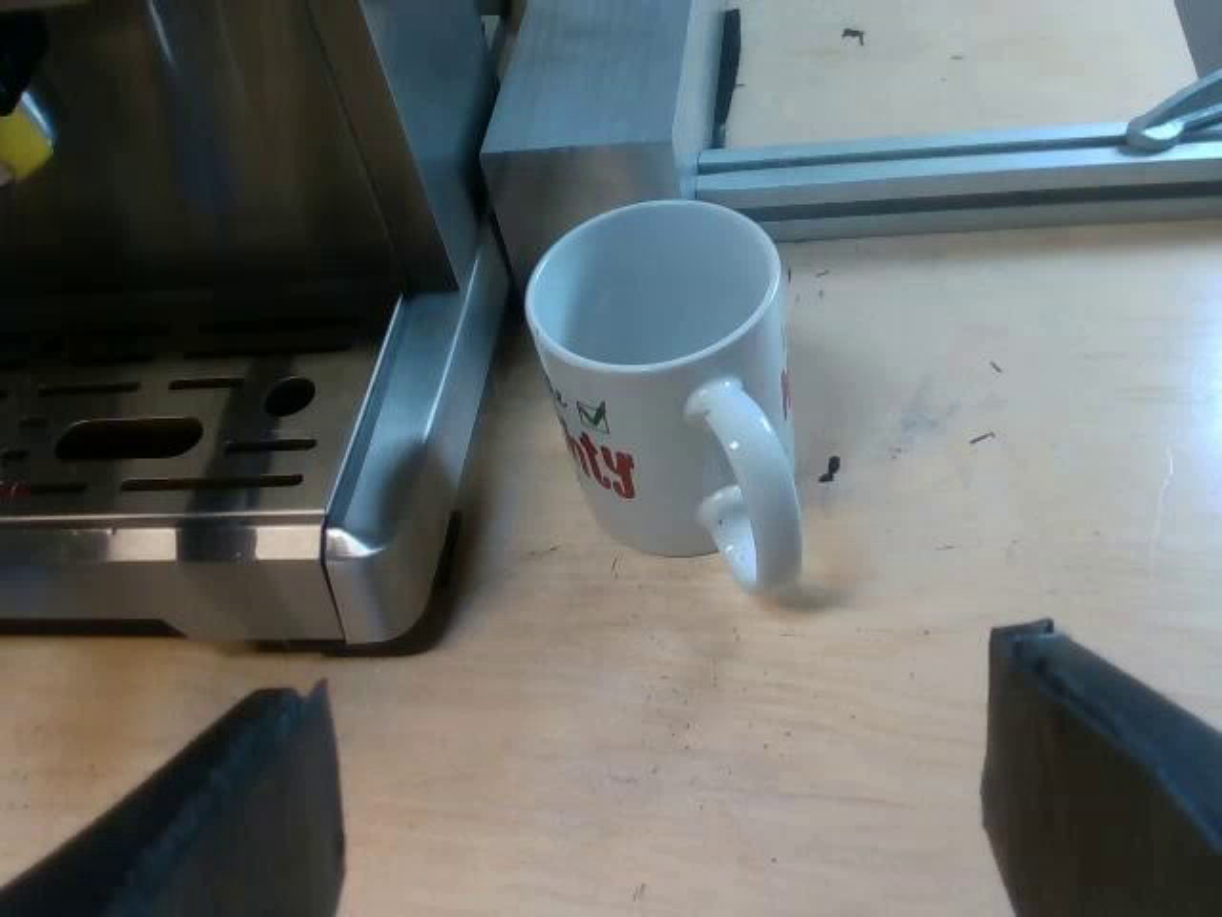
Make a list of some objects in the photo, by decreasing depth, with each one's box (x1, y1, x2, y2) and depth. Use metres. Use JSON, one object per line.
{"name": "aluminum frame", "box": [695, 122, 1222, 241], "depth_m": 0.466}
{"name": "silver espresso machine", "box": [0, 0, 508, 646], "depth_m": 0.456}
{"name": "white mug", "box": [525, 201, 802, 592], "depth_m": 0.424}

